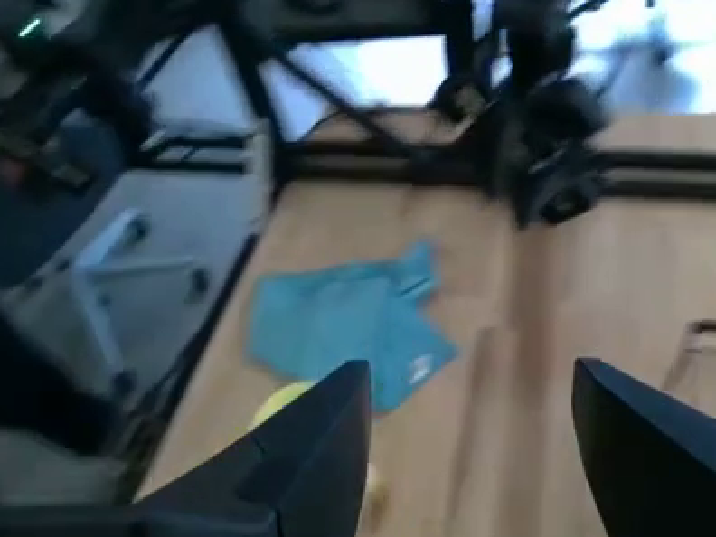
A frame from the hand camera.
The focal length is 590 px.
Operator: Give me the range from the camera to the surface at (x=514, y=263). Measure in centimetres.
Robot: 72.2 centimetres, roughly.
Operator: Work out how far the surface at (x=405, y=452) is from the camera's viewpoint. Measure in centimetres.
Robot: 59.3 centimetres or so.
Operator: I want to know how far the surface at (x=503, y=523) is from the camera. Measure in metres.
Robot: 0.528 metres or so.
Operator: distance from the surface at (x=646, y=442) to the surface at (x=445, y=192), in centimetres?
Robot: The distance is about 77.0 centimetres.
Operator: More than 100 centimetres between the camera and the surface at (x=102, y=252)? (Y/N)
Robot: Y.
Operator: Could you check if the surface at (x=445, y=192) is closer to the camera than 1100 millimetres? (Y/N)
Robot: Y.
